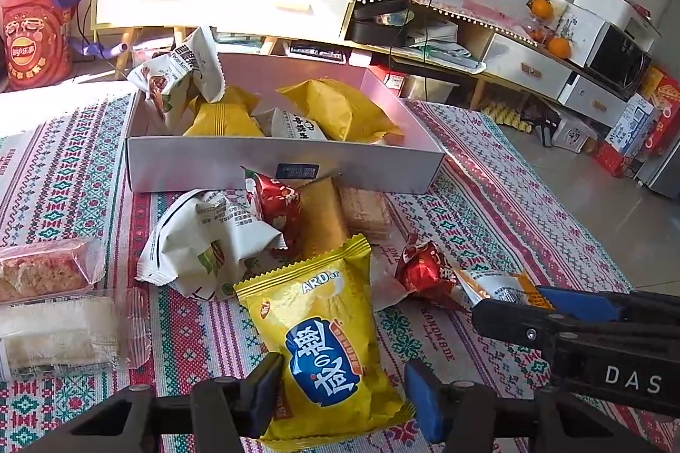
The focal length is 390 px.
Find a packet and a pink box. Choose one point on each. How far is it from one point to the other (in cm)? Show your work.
Packet: pixel (309, 309), depth ≈ 13.9 cm
Pink box: pixel (160, 164), depth ≈ 23.3 cm
Difference in the image plane ≈ 13.8 cm
Depth difference = 23.3 − 13.9 = 9.4 cm
Distance = √(difference in the image plane² + depth difference²) = √(13.8² + 9.4²) = 16.7 cm
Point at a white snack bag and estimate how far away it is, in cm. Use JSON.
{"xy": [196, 252], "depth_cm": 17.3}
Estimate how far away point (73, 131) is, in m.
0.28
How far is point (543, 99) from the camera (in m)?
1.42
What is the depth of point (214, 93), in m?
0.26
